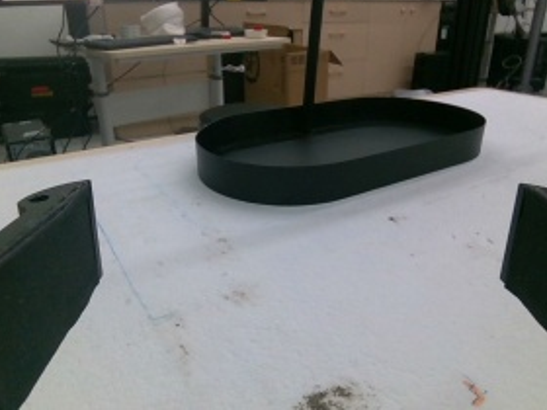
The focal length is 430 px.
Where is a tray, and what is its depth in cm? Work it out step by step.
Location: (301, 155)
Endpoints: (197, 169), (482, 131)
Span in the image = √((482 - 197)² + (169 - 131)²) = 288 px
True span ≈ 25.5 cm
Depth = focal length × true span / span in the image = 430 × 25.5 / 288 = 38.1 cm
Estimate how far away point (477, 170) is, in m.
0.365
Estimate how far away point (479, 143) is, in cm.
39.1
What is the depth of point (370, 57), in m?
3.178
